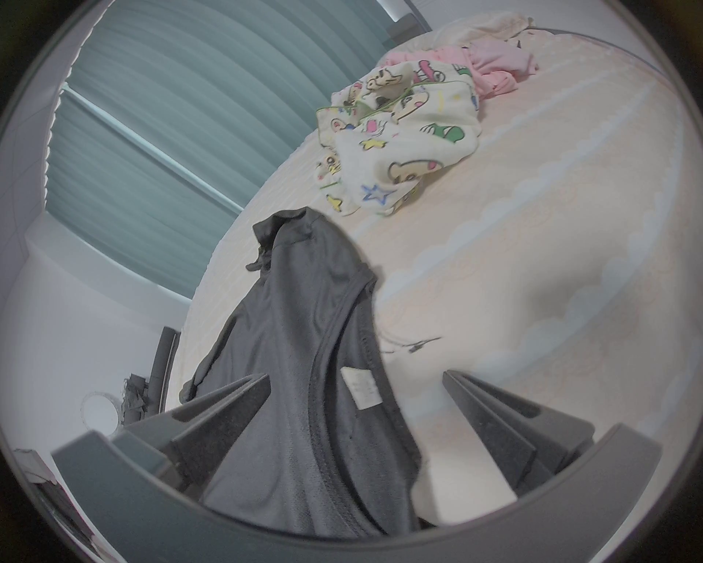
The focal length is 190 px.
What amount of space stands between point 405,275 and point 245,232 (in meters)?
0.652

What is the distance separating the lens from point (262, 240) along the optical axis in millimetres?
279

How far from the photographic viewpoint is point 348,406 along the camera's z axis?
0.356 ft

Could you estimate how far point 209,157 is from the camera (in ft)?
3.385

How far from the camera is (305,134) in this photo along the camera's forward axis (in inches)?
43.67

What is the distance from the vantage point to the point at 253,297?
27.4 cm

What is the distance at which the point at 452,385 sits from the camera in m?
0.077

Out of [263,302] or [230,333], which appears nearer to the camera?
[263,302]

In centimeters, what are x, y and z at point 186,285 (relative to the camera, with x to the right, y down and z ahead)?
(-202.5, 5.1, 188.1)

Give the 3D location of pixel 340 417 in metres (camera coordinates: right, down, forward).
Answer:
(-0.007, 0.089, 0.108)

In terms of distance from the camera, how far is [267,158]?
1.176m

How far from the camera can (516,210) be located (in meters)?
0.094

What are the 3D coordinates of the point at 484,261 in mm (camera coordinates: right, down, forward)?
(80, -12, 99)

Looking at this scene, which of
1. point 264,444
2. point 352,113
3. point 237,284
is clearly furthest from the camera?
point 237,284

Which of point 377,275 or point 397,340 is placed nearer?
point 397,340

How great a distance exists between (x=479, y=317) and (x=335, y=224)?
0.582 ft

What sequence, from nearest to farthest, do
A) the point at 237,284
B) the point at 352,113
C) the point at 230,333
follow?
1. the point at 352,113
2. the point at 230,333
3. the point at 237,284

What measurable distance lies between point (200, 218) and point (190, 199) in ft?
0.627

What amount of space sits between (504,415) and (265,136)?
1.593 metres

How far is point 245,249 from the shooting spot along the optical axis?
0.491 metres

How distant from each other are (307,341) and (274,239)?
19.4cm

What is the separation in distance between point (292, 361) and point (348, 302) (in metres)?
0.067
